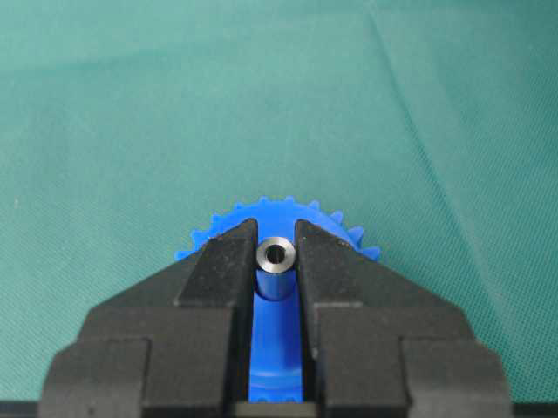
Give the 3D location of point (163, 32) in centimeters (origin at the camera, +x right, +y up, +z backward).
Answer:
(-5.8, 9.6, -29.4)

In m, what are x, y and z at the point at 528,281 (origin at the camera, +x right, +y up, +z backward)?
(0.097, -0.025, -0.217)

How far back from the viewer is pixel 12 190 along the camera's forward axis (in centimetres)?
25.1

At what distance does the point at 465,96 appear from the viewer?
0.865ft

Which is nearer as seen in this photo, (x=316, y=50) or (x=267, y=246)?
(x=267, y=246)

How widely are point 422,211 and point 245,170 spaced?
0.256 feet

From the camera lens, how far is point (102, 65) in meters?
0.28

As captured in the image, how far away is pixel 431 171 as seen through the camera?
245 millimetres

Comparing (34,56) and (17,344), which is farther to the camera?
(34,56)

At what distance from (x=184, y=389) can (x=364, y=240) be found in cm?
16.1

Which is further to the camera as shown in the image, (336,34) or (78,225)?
(336,34)

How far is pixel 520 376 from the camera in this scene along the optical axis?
0.20m

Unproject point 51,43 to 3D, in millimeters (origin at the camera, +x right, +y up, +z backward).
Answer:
(-117, 90, -294)

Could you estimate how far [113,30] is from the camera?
297 millimetres

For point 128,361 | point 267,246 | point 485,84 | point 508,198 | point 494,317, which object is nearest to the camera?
point 128,361

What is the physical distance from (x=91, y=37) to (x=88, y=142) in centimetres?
6.8

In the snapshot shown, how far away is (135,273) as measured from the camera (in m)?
0.23

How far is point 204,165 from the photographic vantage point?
0.25 metres

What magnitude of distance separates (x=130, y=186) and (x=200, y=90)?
0.200ft

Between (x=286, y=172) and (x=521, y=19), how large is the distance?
149 mm

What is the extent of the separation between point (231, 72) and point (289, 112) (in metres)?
0.04

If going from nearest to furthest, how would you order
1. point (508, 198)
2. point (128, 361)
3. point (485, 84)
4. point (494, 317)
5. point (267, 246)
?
point (128, 361), point (267, 246), point (494, 317), point (508, 198), point (485, 84)

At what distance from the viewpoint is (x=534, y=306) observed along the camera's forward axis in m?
0.21
